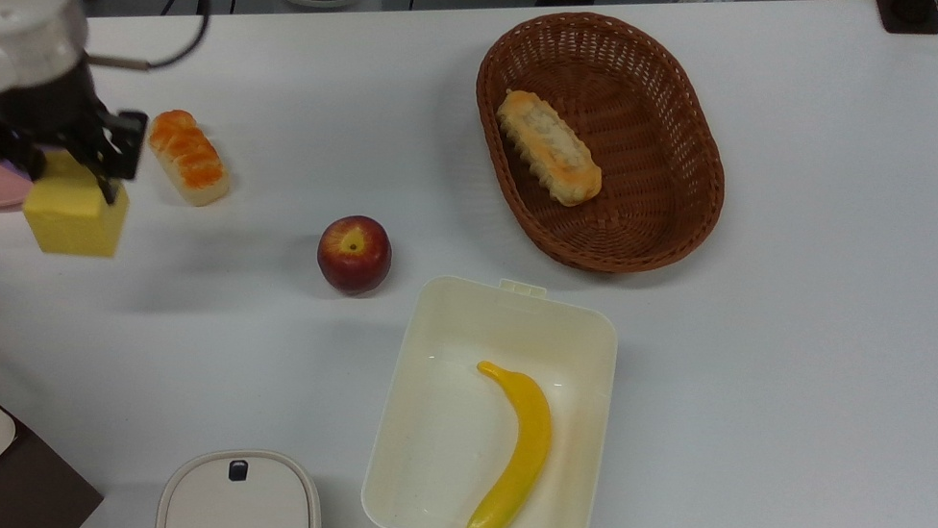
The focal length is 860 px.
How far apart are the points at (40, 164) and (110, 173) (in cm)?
6.6
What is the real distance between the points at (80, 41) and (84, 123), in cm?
8.2
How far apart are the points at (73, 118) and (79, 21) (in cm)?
7.6
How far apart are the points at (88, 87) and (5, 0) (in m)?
0.12
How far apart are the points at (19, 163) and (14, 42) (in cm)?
18.2
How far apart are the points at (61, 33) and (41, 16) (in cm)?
1.9
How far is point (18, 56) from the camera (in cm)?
52.3
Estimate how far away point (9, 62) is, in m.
0.52
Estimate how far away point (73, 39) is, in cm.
54.7
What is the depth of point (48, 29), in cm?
51.9
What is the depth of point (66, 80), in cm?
57.1
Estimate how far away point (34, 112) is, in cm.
57.8
